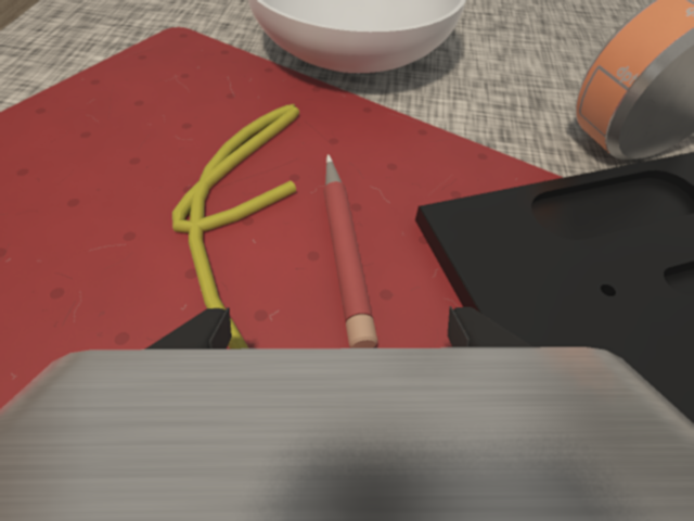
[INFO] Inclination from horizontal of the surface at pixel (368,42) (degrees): 84
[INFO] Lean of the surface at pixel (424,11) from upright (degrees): 46
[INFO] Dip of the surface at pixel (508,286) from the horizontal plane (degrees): 0
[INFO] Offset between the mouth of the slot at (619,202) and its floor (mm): 6
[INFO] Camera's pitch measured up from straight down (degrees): 39
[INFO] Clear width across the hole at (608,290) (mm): 6
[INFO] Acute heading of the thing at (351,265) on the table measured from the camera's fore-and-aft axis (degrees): 12
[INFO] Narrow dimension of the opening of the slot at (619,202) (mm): 33
